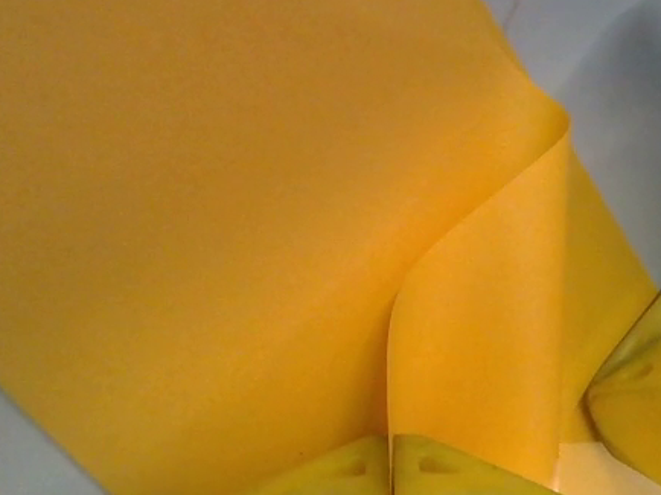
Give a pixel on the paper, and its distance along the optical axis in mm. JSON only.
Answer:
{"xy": [198, 156], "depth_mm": 88}

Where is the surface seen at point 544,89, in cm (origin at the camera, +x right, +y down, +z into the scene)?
(4.3, -3.2, 11.7)

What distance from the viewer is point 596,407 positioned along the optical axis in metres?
0.112

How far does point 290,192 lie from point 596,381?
70 mm

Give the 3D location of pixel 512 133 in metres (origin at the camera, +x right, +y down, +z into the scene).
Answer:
(0.035, -0.022, 0.111)

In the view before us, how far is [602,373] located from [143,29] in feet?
0.332

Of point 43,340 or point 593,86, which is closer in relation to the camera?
point 43,340

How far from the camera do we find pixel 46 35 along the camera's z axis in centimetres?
8.1

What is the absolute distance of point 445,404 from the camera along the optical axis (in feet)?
0.327

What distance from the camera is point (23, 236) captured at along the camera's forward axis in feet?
0.259

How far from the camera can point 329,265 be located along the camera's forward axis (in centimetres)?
9.4

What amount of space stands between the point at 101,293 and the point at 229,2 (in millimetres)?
47

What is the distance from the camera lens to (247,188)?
9.1 centimetres

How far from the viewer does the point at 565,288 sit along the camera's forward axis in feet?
0.374

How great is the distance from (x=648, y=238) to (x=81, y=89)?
0.114m

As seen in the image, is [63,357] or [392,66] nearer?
[63,357]

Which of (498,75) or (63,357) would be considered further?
(498,75)

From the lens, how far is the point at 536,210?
0.357 ft
